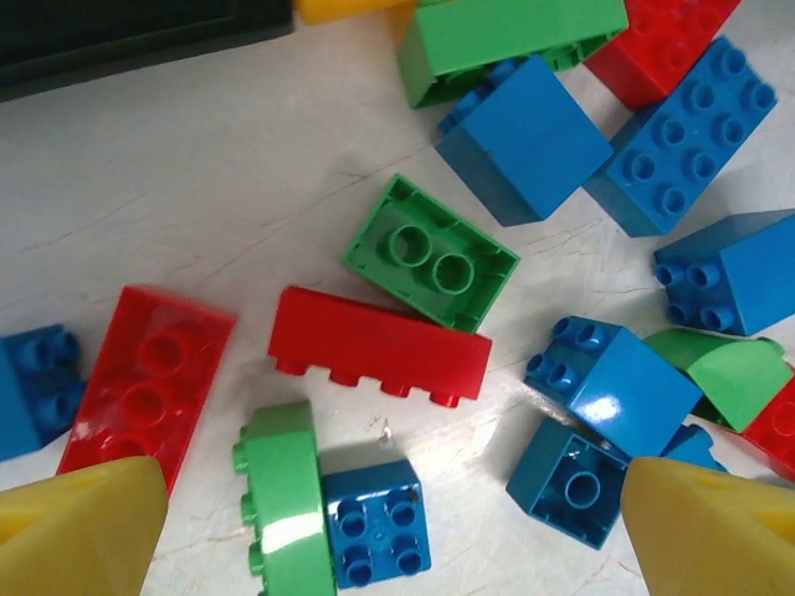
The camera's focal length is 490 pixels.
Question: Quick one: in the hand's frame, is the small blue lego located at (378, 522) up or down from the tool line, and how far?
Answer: For the arm to point straight at the small blue lego located at (378, 522), its up/down shift in the gripper's own frame is 6.1 centimetres down.

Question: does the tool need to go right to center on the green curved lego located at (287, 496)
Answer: No

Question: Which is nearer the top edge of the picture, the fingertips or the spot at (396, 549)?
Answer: The fingertips are closer to the top edge than the spot at (396, 549).

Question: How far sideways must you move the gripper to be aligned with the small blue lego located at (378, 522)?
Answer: The lateral shift required before the jaws line up with the small blue lego located at (378, 522) is 0.5 centimetres to the left.

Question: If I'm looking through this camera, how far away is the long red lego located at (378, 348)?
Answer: In camera coordinates, the long red lego located at (378, 348) has a depth of 13.9 centimetres.

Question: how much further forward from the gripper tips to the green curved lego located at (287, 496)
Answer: In the pointing direction, the distance still to close between the jaws and the green curved lego located at (287, 496) is 3.2 centimetres.

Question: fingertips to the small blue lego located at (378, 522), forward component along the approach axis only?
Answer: Looking down the gripper's axis, the fingertips are behind the small blue lego located at (378, 522) by 4.1 centimetres.

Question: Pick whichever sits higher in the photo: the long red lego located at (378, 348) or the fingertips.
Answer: The long red lego located at (378, 348) is higher in the photo.

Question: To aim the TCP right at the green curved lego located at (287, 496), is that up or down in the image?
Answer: To be aimed dead at the green curved lego located at (287, 496), I should move in my camera view down.

